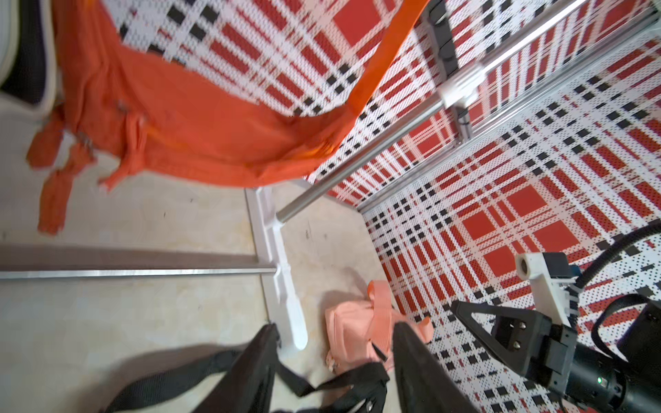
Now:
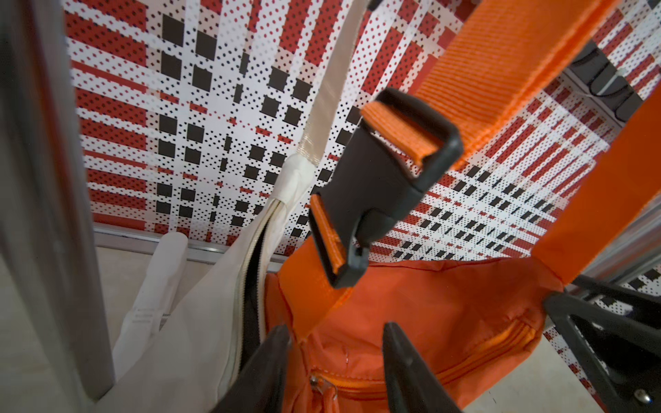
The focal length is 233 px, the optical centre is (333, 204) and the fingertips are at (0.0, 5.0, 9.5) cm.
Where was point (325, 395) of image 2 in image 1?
[129, 114]
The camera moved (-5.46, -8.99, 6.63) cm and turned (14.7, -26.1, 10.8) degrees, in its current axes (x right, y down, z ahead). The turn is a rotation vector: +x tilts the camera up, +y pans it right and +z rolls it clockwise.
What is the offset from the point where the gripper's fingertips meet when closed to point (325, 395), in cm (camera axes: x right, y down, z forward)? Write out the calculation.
In image 1: (129, 114)
Lens distortion: small, but non-square pixels can throw off triangulation
Depth ≈ 14.2 cm
Right of the camera ≈ -0.5 cm
Down from the camera ≈ 11.0 cm
Offset = (right, down, depth) - fingertips = (-0.5, 11.0, 14.2) - (0.0, 5.0, 9.5) = (-0.5, 6.0, 4.7) cm
Between the fingers? no
